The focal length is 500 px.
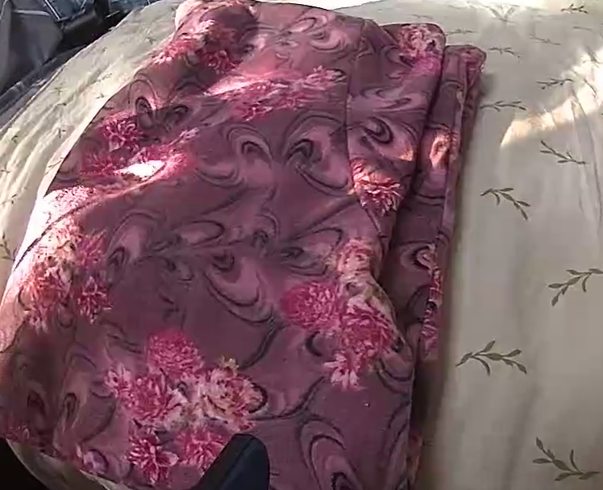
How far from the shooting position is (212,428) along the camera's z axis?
0.17 m

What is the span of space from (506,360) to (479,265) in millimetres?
43

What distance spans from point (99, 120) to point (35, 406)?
6.36 inches

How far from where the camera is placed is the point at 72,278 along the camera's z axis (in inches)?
8.12

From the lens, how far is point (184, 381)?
0.18 m

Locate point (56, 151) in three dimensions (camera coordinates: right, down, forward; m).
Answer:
(-0.203, -0.078, 0.365)

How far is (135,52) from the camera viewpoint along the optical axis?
0.46m

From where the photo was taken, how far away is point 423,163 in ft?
0.72

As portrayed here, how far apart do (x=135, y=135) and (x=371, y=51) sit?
13.8 cm

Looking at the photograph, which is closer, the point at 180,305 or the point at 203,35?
the point at 180,305

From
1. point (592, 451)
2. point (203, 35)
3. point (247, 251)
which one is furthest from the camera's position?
point (203, 35)

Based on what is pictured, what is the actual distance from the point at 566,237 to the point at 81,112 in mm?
387

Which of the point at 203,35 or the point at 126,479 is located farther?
the point at 203,35

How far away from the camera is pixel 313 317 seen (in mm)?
174

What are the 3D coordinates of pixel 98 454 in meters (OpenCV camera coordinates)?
(-0.086, 0.078, 0.175)

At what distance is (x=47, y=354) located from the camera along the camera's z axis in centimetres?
19.6

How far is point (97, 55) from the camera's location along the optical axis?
481 millimetres

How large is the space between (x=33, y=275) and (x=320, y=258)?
0.458 feet

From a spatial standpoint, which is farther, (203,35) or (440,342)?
(203,35)

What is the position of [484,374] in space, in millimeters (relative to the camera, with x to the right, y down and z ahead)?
(65, 47, 166)

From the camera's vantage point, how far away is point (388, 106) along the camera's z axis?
0.764 feet

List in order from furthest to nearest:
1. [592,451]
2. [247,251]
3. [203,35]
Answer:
[203,35], [247,251], [592,451]

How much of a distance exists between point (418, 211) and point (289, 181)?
5.7 centimetres
